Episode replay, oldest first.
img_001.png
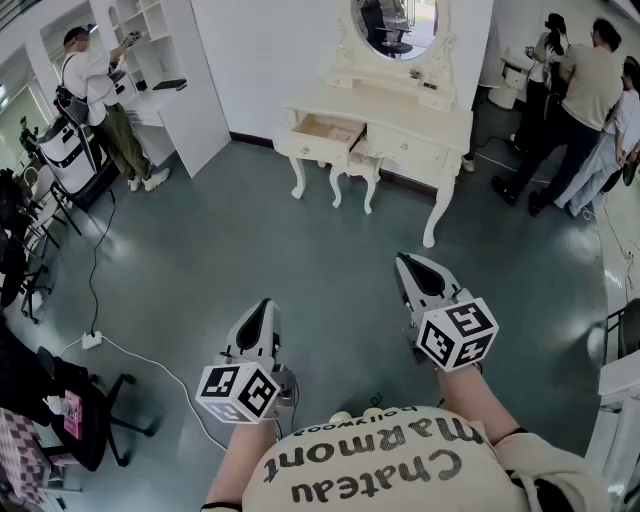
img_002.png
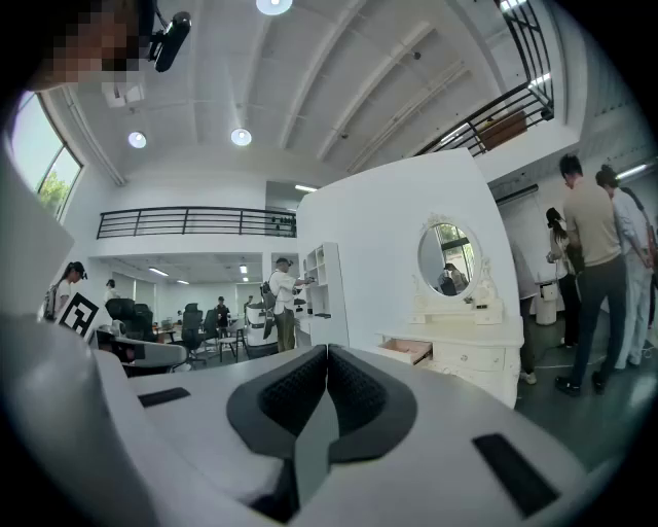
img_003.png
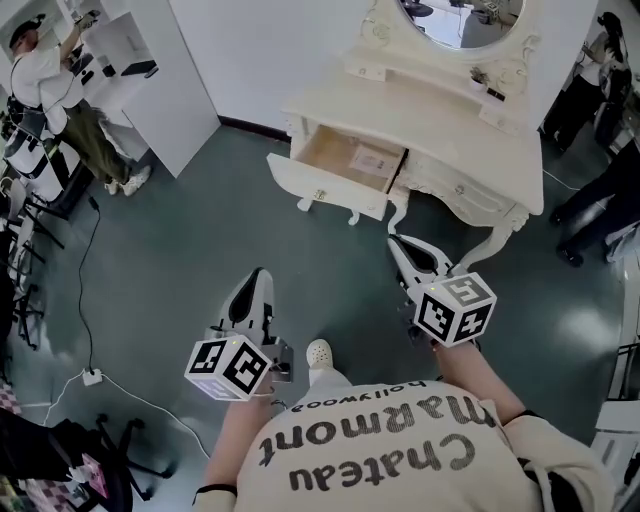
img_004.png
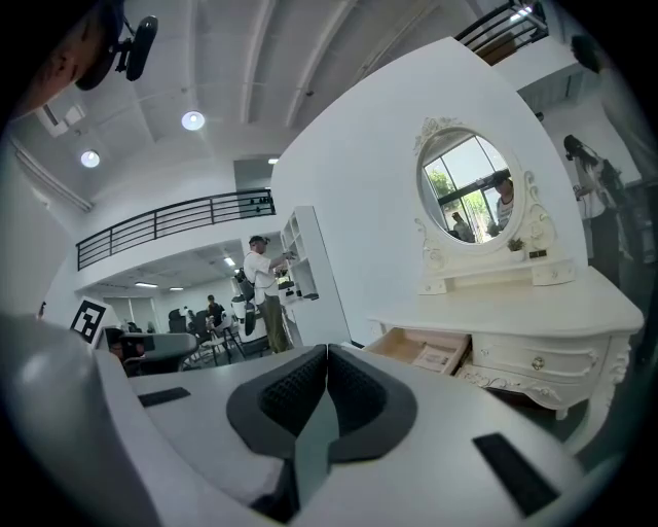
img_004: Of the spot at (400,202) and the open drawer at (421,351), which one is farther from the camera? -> The spot at (400,202), it's more distant.
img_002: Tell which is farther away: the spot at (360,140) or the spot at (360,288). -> the spot at (360,140)
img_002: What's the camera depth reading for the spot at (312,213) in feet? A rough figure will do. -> Looks like 11 ft.
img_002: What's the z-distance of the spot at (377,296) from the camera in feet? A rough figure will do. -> 6 ft, roughly.
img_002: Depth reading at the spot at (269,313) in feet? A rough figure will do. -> Approximately 7 ft.
